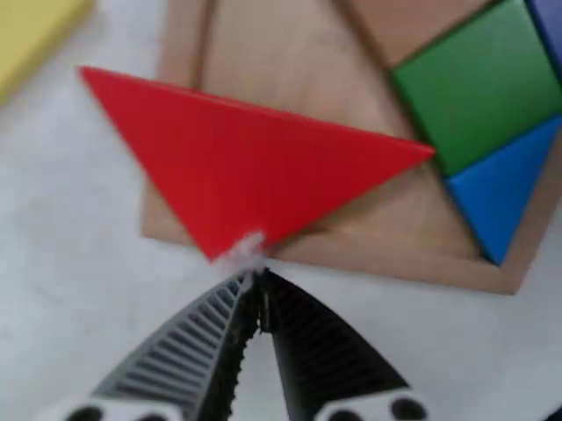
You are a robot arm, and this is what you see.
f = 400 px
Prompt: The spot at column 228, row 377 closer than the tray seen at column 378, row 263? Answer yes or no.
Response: Yes

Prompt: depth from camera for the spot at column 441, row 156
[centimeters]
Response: 11.6 centimeters

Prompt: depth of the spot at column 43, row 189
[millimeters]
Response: 131 millimeters

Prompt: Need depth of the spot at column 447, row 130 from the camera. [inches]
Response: 4.5 inches

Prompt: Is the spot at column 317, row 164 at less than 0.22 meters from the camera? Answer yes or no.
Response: Yes

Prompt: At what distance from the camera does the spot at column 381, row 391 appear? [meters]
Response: 0.081 meters

